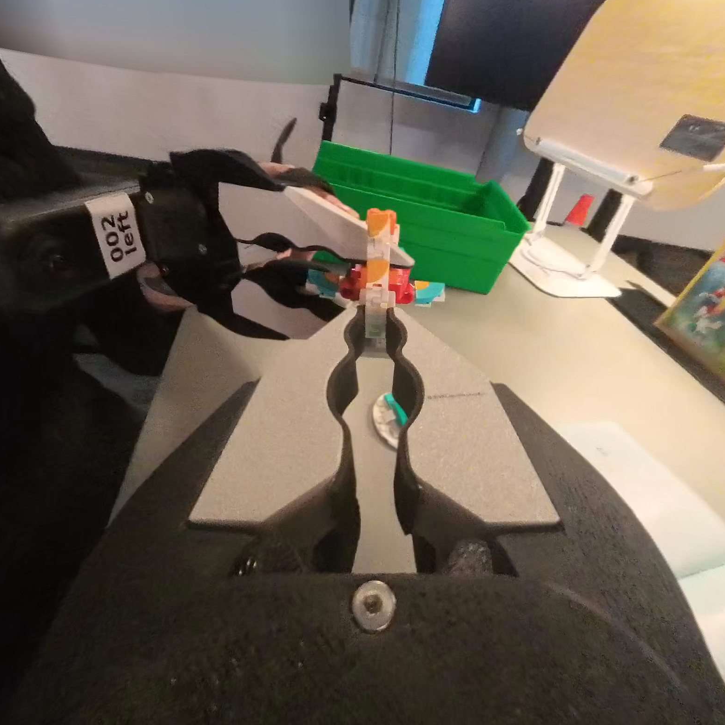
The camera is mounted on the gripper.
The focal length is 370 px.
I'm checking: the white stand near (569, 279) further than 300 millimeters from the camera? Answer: Yep.
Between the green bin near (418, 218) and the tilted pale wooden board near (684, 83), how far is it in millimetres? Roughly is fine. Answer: That's roughly 374 millimeters.
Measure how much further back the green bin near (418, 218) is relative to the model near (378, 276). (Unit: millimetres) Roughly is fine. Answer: Approximately 299 millimeters.
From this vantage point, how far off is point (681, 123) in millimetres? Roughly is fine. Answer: Roughly 428 millimeters from the viewpoint.
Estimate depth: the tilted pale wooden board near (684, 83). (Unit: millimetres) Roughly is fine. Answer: 429 millimeters from the camera.
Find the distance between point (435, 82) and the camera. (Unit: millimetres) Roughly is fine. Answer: Depth: 1266 millimeters.
